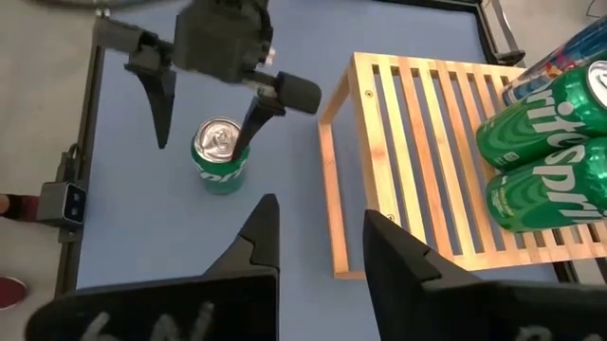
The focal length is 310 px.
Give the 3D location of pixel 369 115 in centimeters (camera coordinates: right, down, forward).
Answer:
(6.8, -6.1, 33.3)

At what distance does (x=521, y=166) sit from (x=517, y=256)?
9.8cm

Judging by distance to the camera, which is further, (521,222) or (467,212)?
(467,212)

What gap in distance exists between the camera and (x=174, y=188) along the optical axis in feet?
1.335

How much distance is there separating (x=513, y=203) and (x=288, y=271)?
27.1cm

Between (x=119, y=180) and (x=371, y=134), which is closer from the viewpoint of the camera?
(x=371, y=134)

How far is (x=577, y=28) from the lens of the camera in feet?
7.137

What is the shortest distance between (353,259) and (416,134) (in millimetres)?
200

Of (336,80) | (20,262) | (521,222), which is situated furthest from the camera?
(20,262)

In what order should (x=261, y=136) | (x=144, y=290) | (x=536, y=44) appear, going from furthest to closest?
(x=536, y=44)
(x=261, y=136)
(x=144, y=290)

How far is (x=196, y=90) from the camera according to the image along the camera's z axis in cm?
46.1

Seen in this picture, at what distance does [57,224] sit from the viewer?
1.108ft

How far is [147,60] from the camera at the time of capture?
0.239m

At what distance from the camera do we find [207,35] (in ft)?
0.731

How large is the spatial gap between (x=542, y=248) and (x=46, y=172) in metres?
1.395

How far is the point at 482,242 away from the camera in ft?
1.035

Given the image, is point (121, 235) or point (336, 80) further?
point (336, 80)

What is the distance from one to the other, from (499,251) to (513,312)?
1.088 feet

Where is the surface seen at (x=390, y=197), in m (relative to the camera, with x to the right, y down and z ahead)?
(0.083, 0.026, 0.306)

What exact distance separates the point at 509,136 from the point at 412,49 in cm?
36.3

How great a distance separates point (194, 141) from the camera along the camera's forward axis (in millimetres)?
320

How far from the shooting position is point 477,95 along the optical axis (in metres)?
0.389

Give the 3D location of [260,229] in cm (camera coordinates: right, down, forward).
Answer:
(-1.3, 1.6, 8.3)
